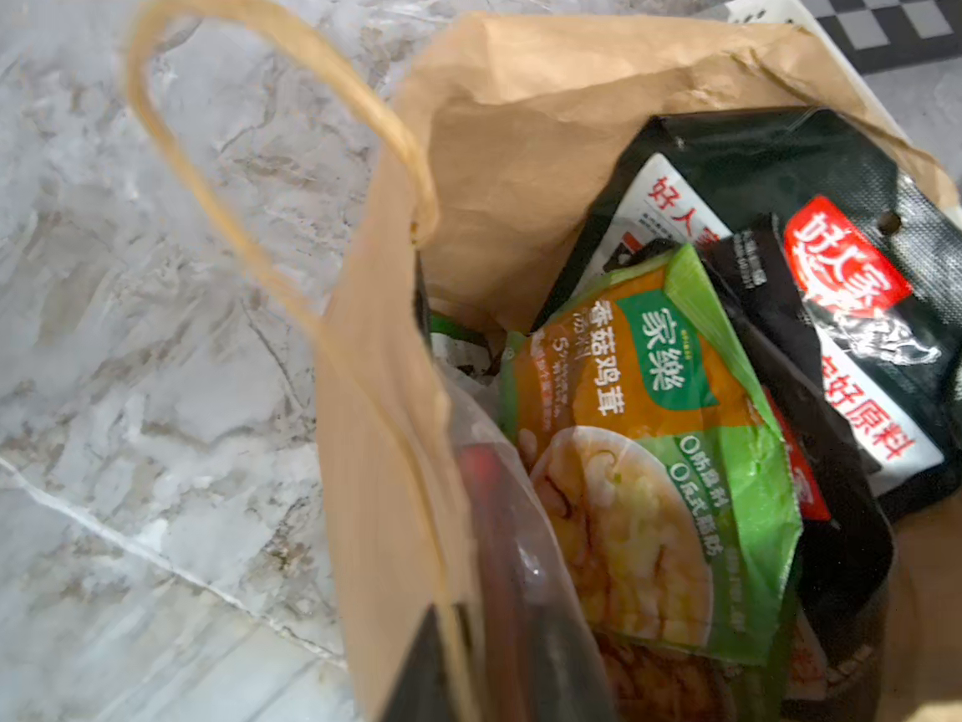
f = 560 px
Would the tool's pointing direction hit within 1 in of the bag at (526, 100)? No
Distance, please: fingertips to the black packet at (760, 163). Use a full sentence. The distance separating the black packet at (760, 163) from the fingertips is 6.5 in.
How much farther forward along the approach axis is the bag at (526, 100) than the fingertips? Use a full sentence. Looking down the gripper's axis, the fingertips are behind the bag at (526, 100) by 4.4 in.
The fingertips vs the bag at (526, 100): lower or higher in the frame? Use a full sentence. The fingertips are lower in the frame.
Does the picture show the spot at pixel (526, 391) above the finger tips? Yes.
